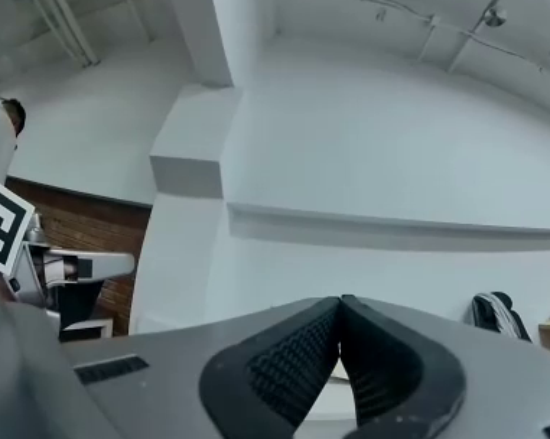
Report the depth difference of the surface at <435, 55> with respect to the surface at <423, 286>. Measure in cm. about 19.8 centimetres
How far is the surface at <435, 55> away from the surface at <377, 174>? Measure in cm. about 145.8 centimetres
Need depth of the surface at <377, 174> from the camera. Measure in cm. about 110.3 centimetres
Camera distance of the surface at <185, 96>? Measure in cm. about 119.9 centimetres
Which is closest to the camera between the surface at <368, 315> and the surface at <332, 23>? the surface at <368, 315>
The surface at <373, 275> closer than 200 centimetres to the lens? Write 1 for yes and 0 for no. 1
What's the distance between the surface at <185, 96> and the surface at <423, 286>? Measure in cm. about 179.7 centimetres
